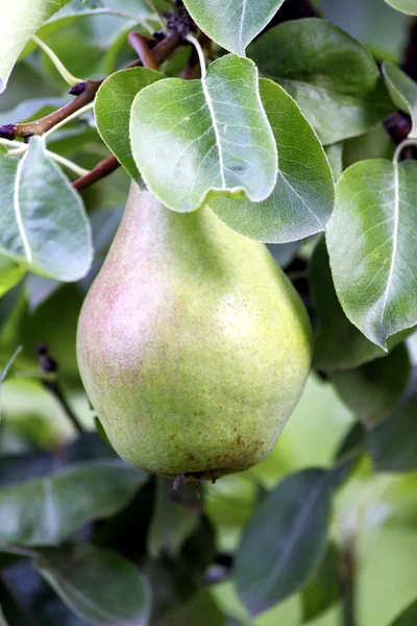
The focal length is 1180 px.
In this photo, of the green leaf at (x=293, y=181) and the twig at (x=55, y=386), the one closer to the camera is the green leaf.
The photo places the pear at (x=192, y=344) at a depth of 35 centimeters.
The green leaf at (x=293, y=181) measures 4 centimeters across.
